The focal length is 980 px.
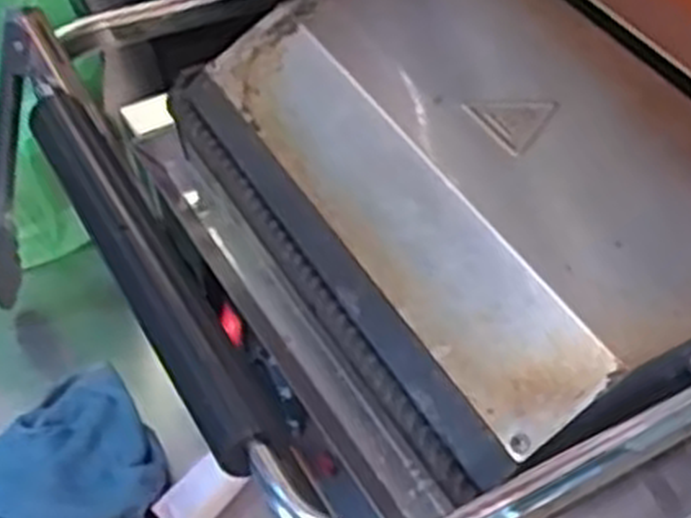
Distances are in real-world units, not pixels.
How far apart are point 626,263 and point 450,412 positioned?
108mm

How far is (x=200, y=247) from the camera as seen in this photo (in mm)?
614

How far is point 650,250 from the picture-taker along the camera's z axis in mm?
444

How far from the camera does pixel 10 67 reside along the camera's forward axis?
57.2cm

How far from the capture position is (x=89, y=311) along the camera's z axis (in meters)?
0.729

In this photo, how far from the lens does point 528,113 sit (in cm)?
52.6

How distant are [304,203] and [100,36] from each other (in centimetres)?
18.0

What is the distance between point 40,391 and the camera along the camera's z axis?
2.138 ft

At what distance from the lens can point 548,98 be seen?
0.528 meters

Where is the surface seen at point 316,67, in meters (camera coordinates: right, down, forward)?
(-0.014, -0.106, 0.570)

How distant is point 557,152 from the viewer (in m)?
0.501

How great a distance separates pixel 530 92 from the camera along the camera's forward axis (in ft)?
1.774

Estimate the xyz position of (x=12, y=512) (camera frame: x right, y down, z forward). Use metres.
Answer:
(-0.179, 0.139, 0.551)

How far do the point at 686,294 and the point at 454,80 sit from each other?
0.713ft

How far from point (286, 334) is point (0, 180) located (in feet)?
0.753

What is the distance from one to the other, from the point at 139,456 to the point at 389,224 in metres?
0.226

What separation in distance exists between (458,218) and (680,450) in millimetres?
153

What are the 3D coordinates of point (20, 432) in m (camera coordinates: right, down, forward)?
(-0.191, 0.105, 0.607)
